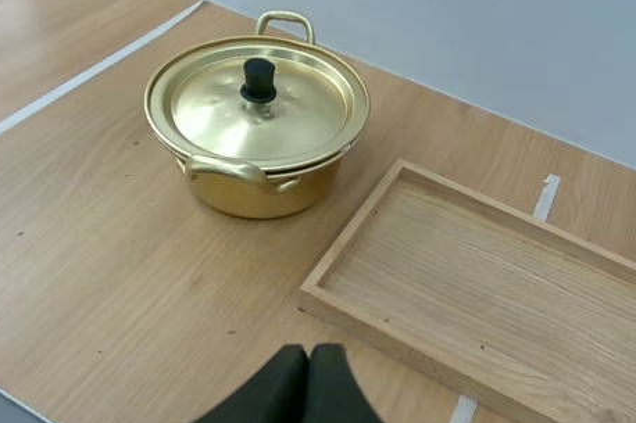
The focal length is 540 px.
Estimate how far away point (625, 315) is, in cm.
40.4
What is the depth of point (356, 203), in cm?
45.7
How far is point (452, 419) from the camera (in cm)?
34.3
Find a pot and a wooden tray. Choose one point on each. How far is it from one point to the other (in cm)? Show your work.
Pot: at (260, 113), depth ≈ 40.0 cm
Wooden tray: at (565, 336), depth ≈ 38.6 cm
Gap in the image plane ≈ 27.6 cm
Depth gap = 40.0 − 38.6 = 1.4 cm
Total distance = √(gap in the image plane² + depth gap²) = √(27.6² + 1.4²) = 27.6 cm
